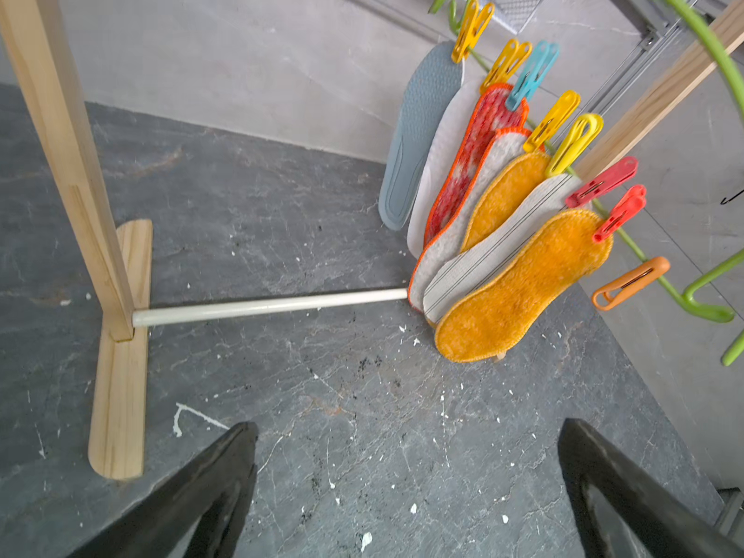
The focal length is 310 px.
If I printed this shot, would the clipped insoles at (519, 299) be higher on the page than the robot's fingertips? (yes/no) yes
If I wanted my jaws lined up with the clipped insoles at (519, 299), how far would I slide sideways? 11 centimeters right
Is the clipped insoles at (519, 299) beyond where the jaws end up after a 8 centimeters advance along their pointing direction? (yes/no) yes
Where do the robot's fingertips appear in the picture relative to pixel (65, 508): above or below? above
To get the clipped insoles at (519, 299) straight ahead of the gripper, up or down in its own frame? down
